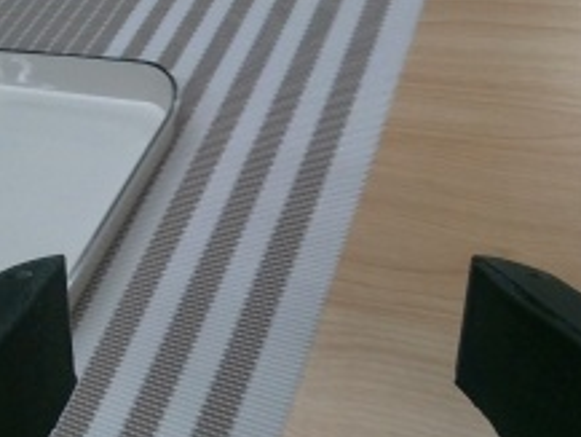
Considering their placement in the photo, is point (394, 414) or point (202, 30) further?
point (202, 30)

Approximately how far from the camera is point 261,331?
0.19 m

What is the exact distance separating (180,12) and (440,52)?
0.14 meters

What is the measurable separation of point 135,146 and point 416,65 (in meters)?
0.12

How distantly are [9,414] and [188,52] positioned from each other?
0.24 metres

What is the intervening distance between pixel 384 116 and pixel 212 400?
0.423 ft

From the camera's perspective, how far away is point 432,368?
0.17m

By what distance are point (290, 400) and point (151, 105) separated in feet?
0.51

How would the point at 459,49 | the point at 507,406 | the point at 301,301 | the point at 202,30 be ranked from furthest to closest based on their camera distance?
the point at 202,30 → the point at 459,49 → the point at 301,301 → the point at 507,406

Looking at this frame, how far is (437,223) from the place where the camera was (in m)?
0.20

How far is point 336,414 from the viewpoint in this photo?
0.17m

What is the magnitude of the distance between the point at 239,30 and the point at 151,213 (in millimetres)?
111

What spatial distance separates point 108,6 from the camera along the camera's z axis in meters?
0.32

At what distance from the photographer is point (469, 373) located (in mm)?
101

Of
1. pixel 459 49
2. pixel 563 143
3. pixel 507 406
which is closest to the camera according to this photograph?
pixel 507 406

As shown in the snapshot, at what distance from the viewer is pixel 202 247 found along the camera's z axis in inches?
8.38

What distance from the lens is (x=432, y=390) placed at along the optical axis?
0.559ft

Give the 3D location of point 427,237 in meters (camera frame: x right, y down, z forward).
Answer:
(0.045, 0.007, 0.202)

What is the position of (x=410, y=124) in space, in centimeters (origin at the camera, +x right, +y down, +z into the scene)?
(4.5, -3.5, 23.3)

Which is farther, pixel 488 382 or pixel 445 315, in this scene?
pixel 445 315

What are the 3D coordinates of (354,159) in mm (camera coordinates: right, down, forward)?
(23, -22, 227)

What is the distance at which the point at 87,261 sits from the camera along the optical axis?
205 mm
